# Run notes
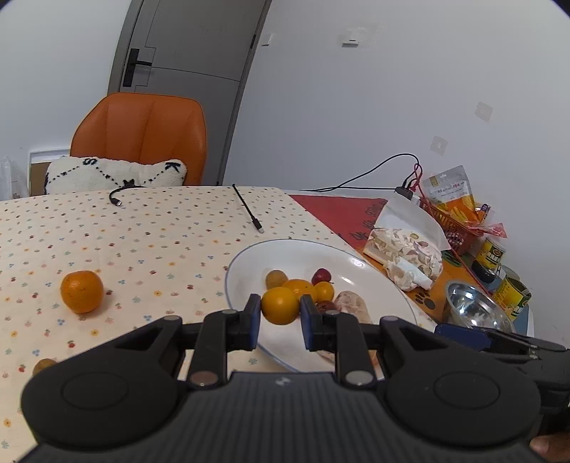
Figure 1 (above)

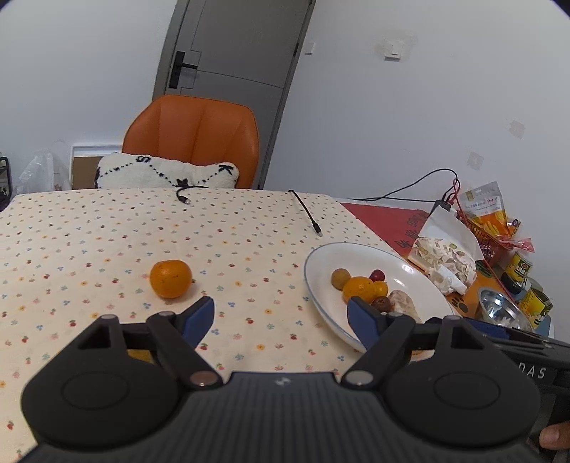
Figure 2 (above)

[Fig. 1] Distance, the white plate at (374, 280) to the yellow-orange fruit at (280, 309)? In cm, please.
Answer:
Straight line: 20.9 cm.
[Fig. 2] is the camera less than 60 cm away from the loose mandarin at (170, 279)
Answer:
Yes.
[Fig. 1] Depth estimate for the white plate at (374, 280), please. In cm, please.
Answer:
I'd estimate 31.7 cm.
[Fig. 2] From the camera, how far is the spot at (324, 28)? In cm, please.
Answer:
Somewhere near 126.0 cm.
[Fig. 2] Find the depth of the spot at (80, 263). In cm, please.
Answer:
I'd say 24.3 cm.
